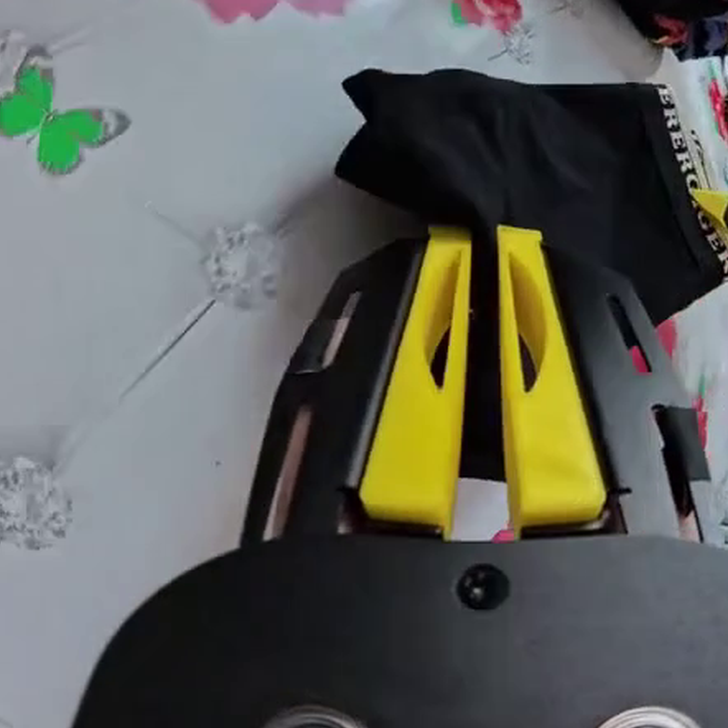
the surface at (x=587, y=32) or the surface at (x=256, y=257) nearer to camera the surface at (x=256, y=257)
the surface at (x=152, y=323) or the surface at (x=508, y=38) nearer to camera the surface at (x=152, y=323)
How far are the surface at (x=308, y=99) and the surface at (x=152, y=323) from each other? roughly 13.3 centimeters
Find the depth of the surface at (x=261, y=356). roughly 21.8 centimeters
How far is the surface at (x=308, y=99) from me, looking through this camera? roughly 21.4 centimeters
